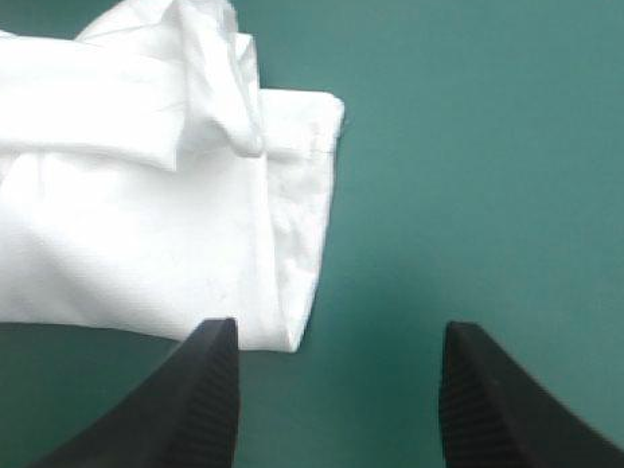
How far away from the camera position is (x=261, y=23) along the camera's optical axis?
281 millimetres

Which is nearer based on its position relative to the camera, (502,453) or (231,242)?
(502,453)

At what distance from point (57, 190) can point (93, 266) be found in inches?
1.17

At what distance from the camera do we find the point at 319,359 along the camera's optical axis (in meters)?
0.264

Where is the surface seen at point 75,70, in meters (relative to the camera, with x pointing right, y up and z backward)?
(-0.087, 0.061, -0.247)

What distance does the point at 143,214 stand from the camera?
25.0 centimetres

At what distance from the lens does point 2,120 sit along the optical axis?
24.3cm

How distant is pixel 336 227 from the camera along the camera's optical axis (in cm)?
26.8

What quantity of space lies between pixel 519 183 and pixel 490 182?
0.011 m

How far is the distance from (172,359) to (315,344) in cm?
16.5

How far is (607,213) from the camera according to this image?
10.06 inches

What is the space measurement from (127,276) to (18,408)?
7.7 cm

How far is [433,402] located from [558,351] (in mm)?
51

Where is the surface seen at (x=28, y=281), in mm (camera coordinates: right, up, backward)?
(-103, -17, -248)

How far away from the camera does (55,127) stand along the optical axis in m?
0.238

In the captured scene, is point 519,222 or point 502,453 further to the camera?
point 519,222

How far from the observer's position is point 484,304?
0.846 feet

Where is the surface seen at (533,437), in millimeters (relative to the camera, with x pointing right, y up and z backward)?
(27, -25, -82)

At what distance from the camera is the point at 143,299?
0.823ft

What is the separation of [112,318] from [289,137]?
0.098 meters
